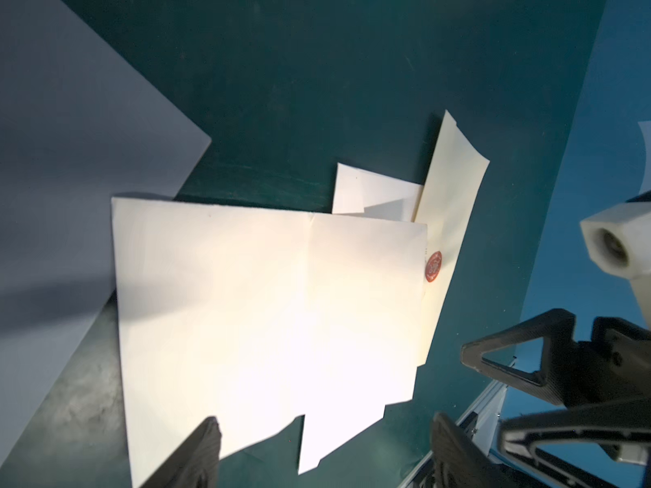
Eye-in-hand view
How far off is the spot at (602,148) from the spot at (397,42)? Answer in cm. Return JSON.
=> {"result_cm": 49.8}
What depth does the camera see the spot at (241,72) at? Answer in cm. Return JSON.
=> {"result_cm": 12.4}
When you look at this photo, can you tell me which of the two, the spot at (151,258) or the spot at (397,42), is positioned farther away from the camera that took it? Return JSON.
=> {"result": "spot at (397,42)"}
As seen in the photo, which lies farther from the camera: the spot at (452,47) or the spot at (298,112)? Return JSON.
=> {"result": "spot at (452,47)"}
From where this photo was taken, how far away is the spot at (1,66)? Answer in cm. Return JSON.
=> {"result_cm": 8.3}
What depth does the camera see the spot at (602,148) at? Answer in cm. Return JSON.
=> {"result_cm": 45.9}
